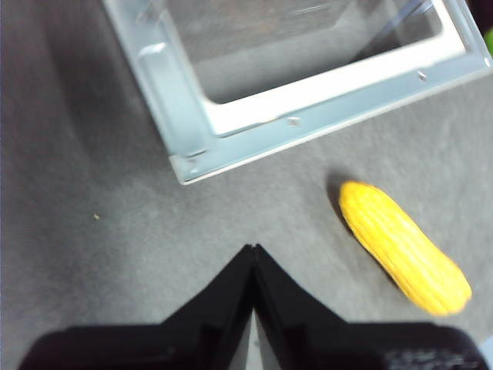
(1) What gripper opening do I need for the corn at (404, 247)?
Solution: Something like 1.6in.
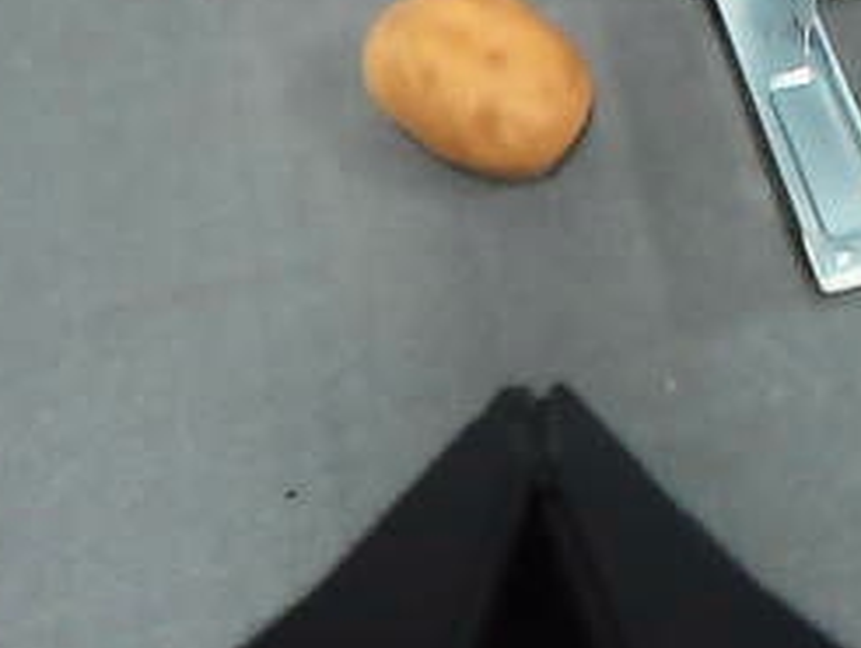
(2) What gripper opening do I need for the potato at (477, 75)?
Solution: Something like 3.4in.
